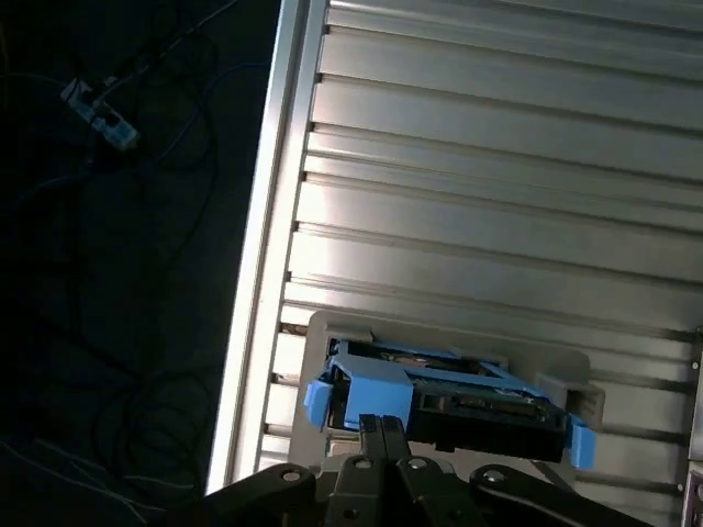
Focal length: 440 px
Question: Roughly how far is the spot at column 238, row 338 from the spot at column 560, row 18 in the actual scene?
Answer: roughly 0.360 m

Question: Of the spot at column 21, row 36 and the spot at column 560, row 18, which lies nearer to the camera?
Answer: The spot at column 560, row 18 is nearer.

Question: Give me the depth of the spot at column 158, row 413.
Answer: 1.147 m from the camera.

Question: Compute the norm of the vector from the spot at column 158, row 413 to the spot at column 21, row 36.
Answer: Best guess: 1.075 m.

